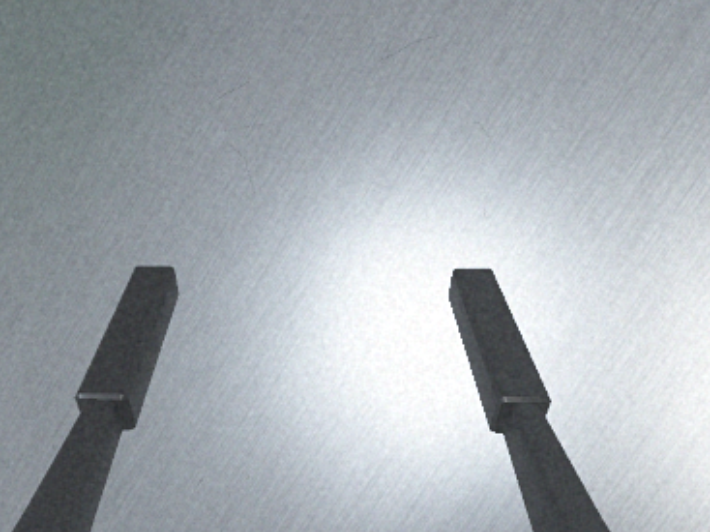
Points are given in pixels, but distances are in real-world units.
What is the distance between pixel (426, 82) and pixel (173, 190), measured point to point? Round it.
~8 cm.
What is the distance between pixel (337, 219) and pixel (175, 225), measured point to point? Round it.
~5 cm.
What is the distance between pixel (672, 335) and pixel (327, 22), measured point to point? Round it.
~10 cm.
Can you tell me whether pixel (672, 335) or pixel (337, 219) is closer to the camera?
Pixel (672, 335).
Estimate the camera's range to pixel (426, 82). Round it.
~12 cm.
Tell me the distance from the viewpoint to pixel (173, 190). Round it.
~15 cm.
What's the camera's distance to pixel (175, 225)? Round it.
~14 cm.
